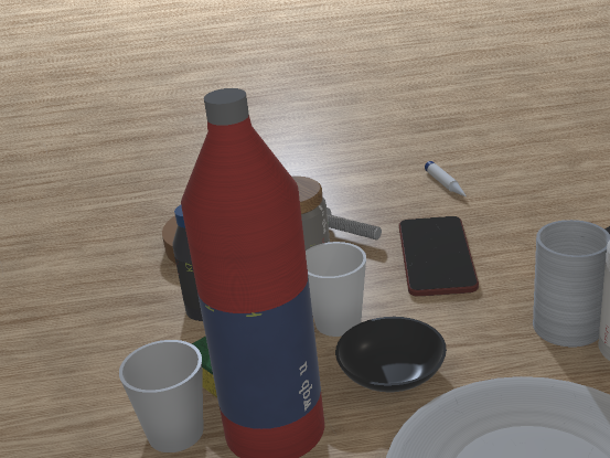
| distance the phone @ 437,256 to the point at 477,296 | 3 inches |
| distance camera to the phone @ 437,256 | 38 inches |
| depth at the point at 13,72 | 67 inches |
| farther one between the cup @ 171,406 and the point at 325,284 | the point at 325,284 |
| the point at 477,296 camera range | 36 inches |
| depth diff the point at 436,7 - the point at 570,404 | 43 inches |
